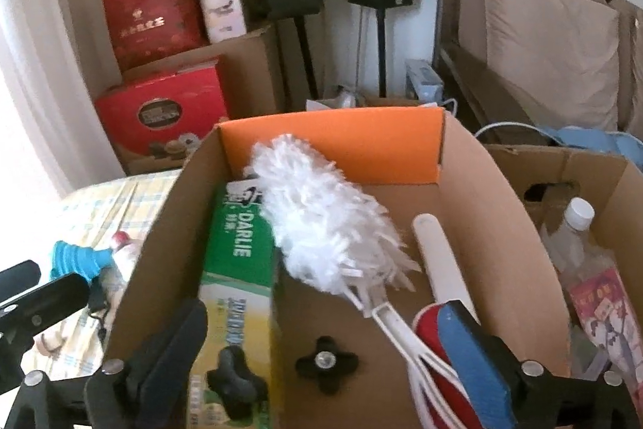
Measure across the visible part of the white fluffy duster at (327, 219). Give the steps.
Actual size ≈ 7.3 cm
Opposite edges: (280, 247), (370, 195)
Size in the image = √((370 − 280)² + (247 − 195)²) = 104 px
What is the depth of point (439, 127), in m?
0.297
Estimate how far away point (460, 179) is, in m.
0.281
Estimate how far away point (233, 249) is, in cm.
24.3
